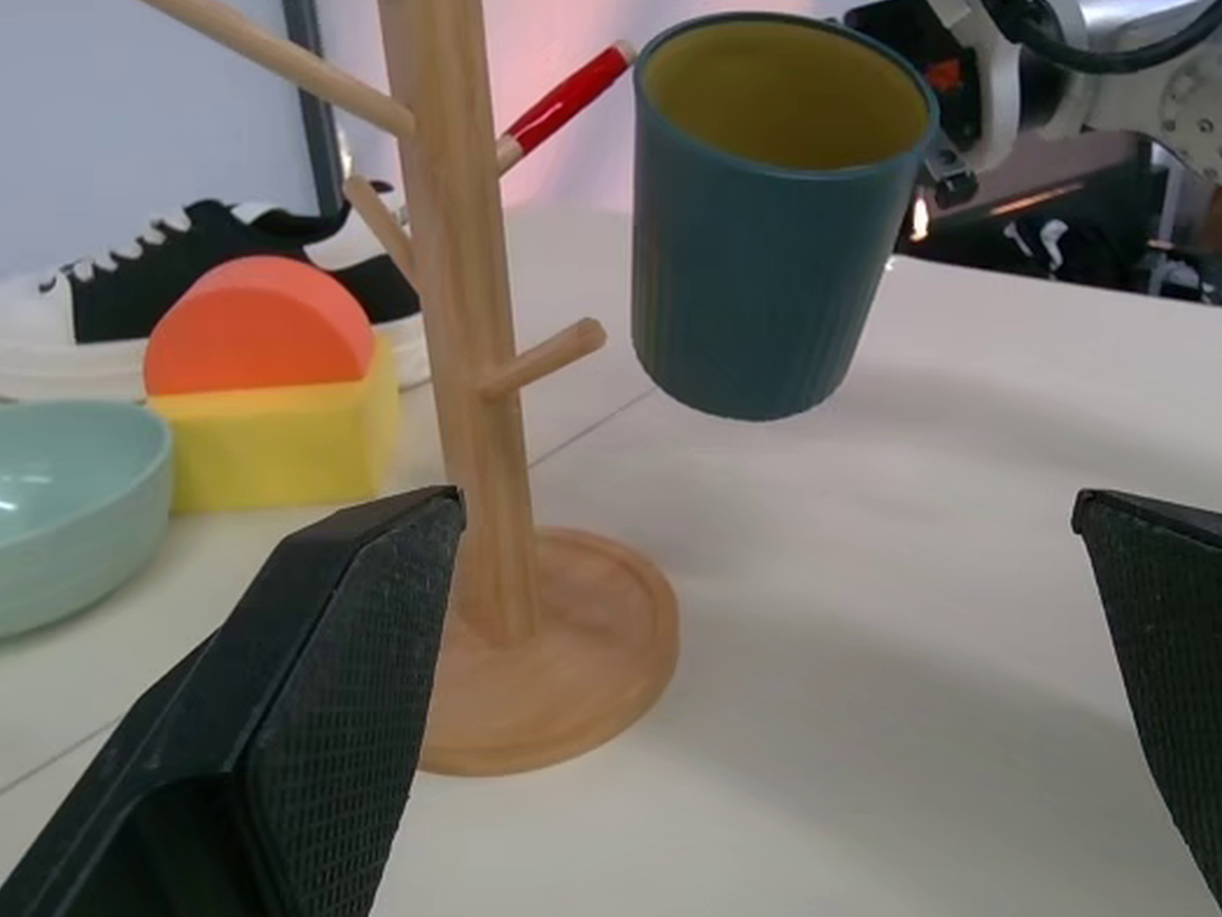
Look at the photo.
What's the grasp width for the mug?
7.3 centimetres.

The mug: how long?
11.6 centimetres.

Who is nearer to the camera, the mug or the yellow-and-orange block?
The mug.

